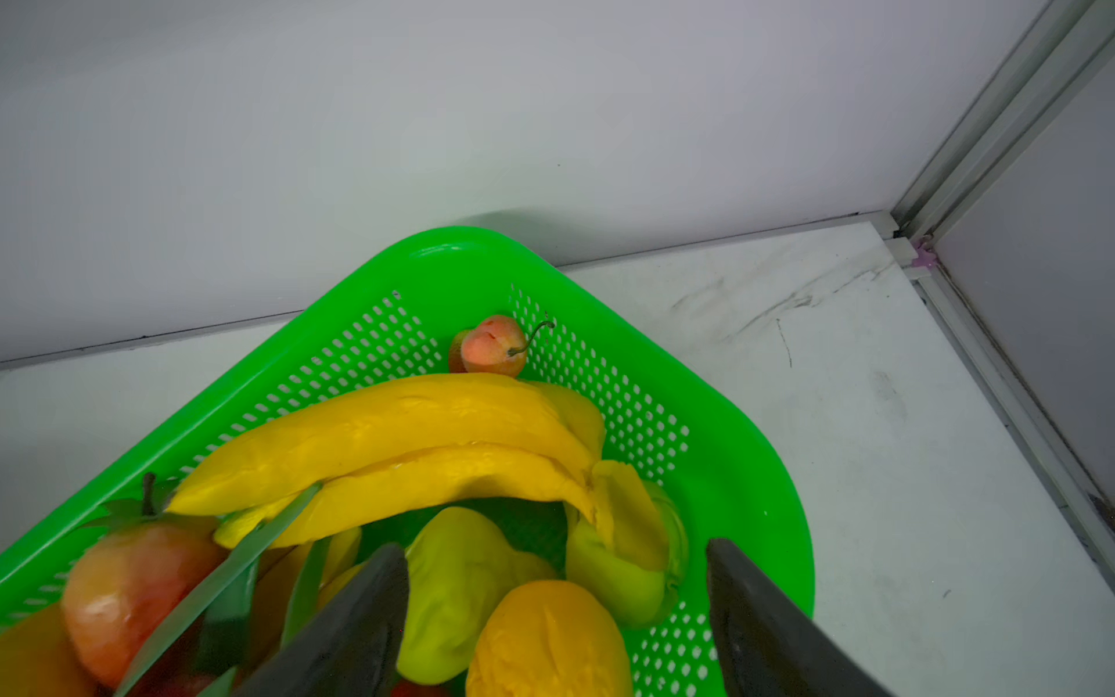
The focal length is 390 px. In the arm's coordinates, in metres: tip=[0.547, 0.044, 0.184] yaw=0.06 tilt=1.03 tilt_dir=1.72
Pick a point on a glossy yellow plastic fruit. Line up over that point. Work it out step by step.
Glossy yellow plastic fruit: at (551, 649)
Going straight down, the gripper lands at: (578, 577)
Offset right in the picture ≈ -0.009 m
Offset up in the picture ≈ -0.022 m
Picture right, in the arm's axes = (cos(yaw), sin(yaw)) = (cos(0.06), sin(0.06)) = (0.998, 0.060)
Picture up, in the arm's axes = (-sin(yaw), cos(yaw)) = (-0.060, 0.998)
Move = offset right × picture right + offset up × picture up = -0.009 × (0.998, 0.060) + (-0.022) × (-0.060, 0.998) = (-0.008, -0.022) m
New position = tip + move = (0.547, 0.044) + (-0.008, -0.022) = (0.539, 0.022) m
Distance to move = √((-0.008)² + (-0.022)²) = 0.023 m
Lined up before the move (within 0.02 m)? 0.023 ≥ 0.02, so no
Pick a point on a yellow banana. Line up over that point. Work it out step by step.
Yellow banana: at (420, 412)
Going straight down, the gripper lands at: (578, 577)
Offset right in the picture ≈ -0.080 m
Offset up in the picture ≈ 0.072 m
Picture right, in the arm's axes = (cos(yaw), sin(yaw)) = (cos(0.06), sin(0.06)) = (0.998, 0.060)
Picture up, in the arm's axes = (-sin(yaw), cos(yaw)) = (-0.060, 0.998)
Move = offset right × picture right + offset up × picture up = -0.080 × (0.998, 0.060) + 0.072 × (-0.060, 0.998) = (-0.084, 0.067) m
New position = tip + move = (0.547, 0.044) + (-0.084, 0.067) = (0.463, 0.111) m
Distance to move = √((-0.084)² + 0.067²) = 0.107 m
Lined up before the move (within 0.02 m)? 0.107 ≥ 0.02, so no
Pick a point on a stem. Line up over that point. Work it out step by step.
Stem: at (148, 477)
Going straight down, the gripper lands at: (578, 577)
Offset right in the picture ≈ -0.200 m
Offset up in the picture ≈ 0.040 m
Picture right, in the arm's axes = (cos(yaw), sin(yaw)) = (cos(0.06), sin(0.06)) = (0.998, 0.060)
Picture up, in the arm's axes = (-sin(yaw), cos(yaw)) = (-0.060, 0.998)
Move = offset right × picture right + offset up × picture up = -0.200 × (0.998, 0.060) + 0.040 × (-0.060, 0.998) = (-0.202, 0.028) m
New position = tip + move = (0.547, 0.044) + (-0.202, 0.028) = (0.345, 0.072) m
Distance to move = √((-0.202)² + 0.028²) = 0.204 m
Lined up before the move (within 0.02 m)? 0.204 ≥ 0.02, so no
